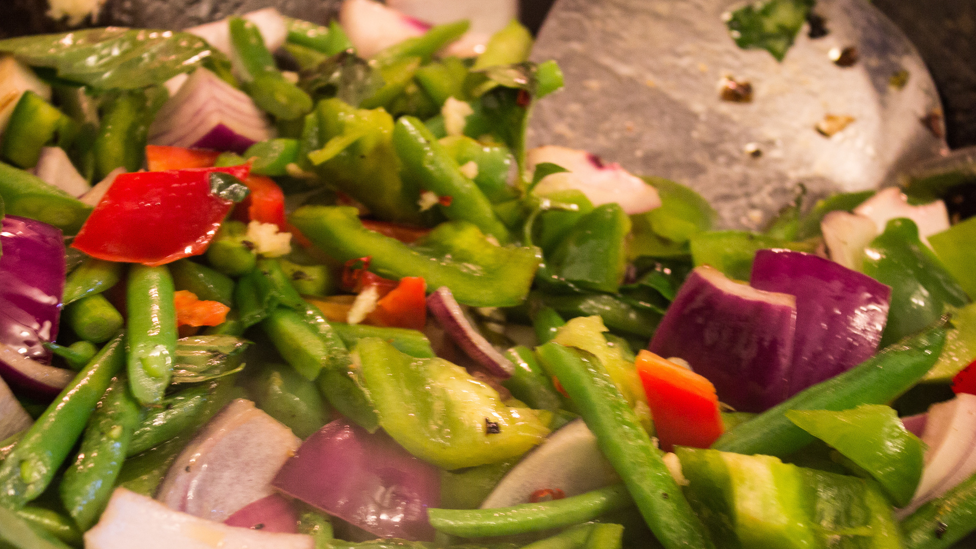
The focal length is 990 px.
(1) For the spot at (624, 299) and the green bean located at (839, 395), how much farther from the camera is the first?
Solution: 0.046 meters
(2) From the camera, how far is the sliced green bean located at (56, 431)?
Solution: 0.181 meters
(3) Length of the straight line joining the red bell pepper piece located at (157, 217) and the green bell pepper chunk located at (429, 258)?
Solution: 0.060 meters
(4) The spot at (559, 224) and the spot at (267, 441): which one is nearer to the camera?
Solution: the spot at (267, 441)
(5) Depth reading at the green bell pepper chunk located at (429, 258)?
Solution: 0.229 meters
